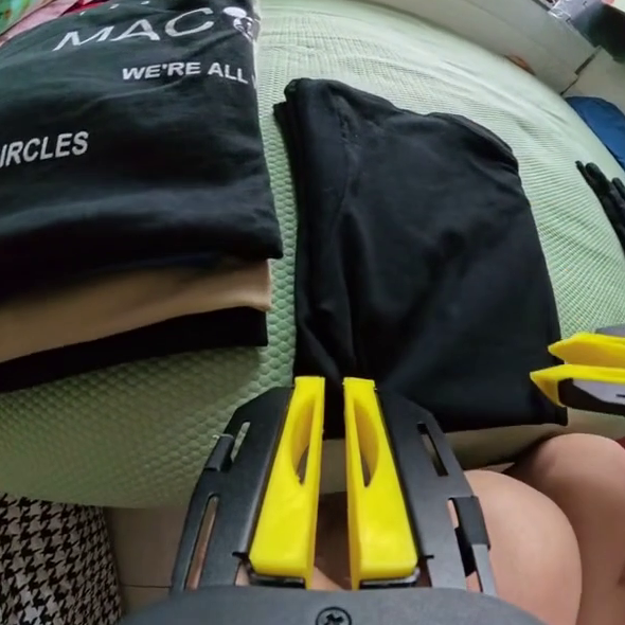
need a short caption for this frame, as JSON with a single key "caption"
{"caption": "Gripper facing folded dark clothes on a pale green textured surface"}

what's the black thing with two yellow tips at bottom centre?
It's a gripper with a pair of yellow fingers.

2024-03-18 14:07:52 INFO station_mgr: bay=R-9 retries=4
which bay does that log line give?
The log line gives bay R-9.

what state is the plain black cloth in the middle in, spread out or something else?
Folded

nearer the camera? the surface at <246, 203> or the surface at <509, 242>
the surface at <246, 203>

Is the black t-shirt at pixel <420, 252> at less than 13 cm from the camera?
no

